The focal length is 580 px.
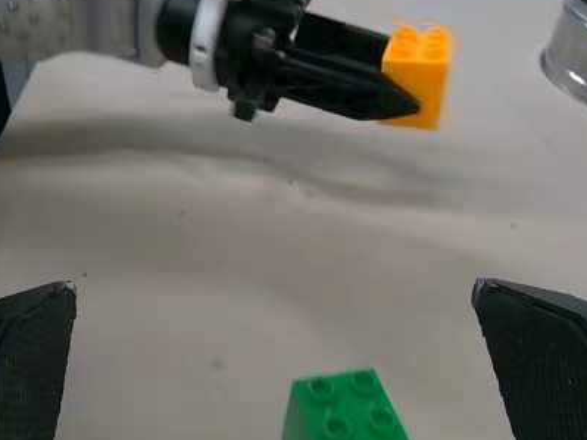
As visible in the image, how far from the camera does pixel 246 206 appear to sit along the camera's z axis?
0.327m

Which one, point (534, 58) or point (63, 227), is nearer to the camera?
point (63, 227)

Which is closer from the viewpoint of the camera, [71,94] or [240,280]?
[240,280]

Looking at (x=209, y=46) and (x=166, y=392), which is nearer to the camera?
(x=166, y=392)

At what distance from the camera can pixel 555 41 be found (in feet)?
1.755

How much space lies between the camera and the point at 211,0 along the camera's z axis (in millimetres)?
281

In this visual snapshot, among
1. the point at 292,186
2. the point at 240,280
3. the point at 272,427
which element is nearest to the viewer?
the point at 272,427

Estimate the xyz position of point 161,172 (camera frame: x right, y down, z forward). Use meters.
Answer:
(-0.079, -0.028, 0.344)

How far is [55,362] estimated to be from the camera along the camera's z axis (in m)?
0.085

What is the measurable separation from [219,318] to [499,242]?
0.536ft

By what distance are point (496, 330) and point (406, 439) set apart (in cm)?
10.0

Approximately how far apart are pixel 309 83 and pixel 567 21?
0.328 metres

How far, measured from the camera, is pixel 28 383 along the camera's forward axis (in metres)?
0.074

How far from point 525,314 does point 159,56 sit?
0.872 feet

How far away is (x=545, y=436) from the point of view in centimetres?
8.5

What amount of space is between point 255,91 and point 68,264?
0.127m

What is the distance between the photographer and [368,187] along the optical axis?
0.357 meters

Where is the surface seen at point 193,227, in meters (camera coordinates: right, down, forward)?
(-0.053, 0.004, 0.308)

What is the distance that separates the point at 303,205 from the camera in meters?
0.335

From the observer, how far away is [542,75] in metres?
0.534

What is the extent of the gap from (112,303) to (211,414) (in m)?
0.073

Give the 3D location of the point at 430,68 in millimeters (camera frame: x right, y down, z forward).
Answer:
(63, -70, 282)

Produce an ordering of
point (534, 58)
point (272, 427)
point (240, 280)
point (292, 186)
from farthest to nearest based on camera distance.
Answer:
point (534, 58)
point (292, 186)
point (240, 280)
point (272, 427)
